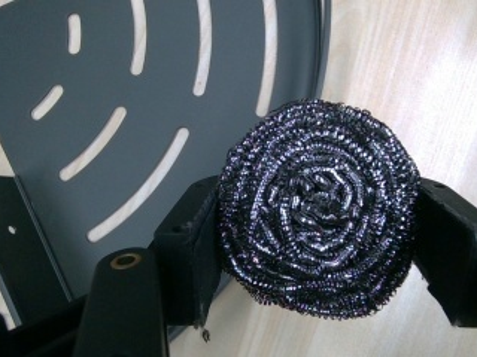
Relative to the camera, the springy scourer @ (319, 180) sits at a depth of 3.3 inches.
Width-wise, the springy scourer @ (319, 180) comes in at 2.1 inches.
